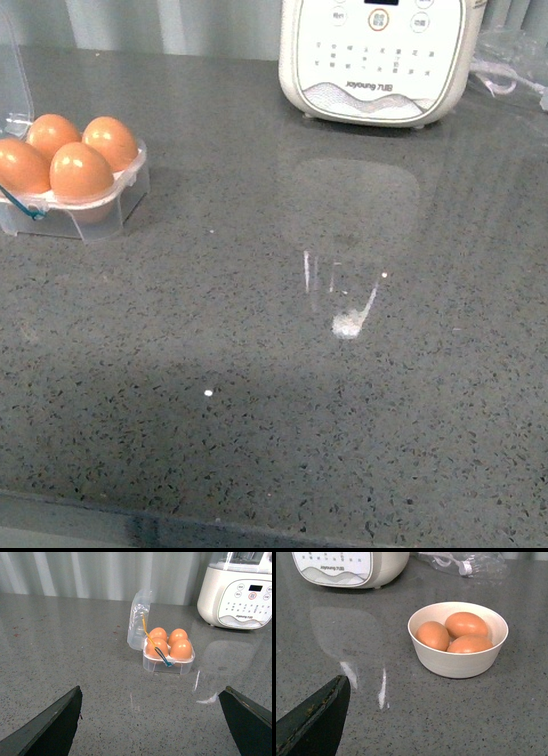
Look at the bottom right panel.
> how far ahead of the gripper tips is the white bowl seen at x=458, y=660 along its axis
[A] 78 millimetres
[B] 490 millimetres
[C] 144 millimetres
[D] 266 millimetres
C
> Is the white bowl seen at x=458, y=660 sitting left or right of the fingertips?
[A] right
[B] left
A
